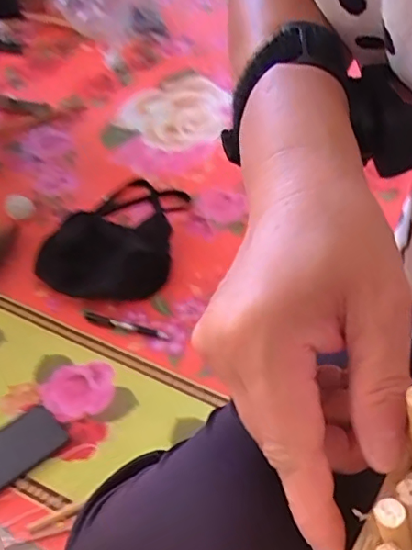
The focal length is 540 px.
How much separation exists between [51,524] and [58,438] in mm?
114

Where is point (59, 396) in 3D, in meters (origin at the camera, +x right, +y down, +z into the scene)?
(-0.206, 0.172, 0.760)

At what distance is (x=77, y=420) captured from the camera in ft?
2.403

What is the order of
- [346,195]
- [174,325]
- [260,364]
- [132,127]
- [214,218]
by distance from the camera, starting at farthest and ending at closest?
[132,127]
[214,218]
[174,325]
[346,195]
[260,364]

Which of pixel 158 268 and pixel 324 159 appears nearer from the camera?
pixel 324 159

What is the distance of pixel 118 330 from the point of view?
83.6 cm

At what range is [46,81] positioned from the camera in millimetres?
1400

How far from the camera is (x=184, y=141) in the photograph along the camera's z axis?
1.211 metres

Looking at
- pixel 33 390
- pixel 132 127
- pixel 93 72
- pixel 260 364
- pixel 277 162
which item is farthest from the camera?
pixel 93 72

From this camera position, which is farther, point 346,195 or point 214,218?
point 214,218

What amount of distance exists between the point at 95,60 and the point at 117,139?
0.407 metres

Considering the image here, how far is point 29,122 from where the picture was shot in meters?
1.226

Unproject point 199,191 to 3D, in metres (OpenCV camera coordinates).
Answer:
(-0.010, -0.157, 1.075)

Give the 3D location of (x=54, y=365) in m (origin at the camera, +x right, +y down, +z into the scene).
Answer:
(-0.221, 0.135, 0.800)

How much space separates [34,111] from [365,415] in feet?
3.985

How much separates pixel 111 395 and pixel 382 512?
0.668 meters

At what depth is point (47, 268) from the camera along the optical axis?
0.887 metres

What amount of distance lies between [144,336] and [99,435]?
17.0 centimetres

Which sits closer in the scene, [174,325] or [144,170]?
[174,325]

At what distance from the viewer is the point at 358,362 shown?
0.578 feet

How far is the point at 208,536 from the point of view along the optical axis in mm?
206

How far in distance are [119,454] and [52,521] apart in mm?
112

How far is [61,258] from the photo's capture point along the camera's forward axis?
0.903 meters
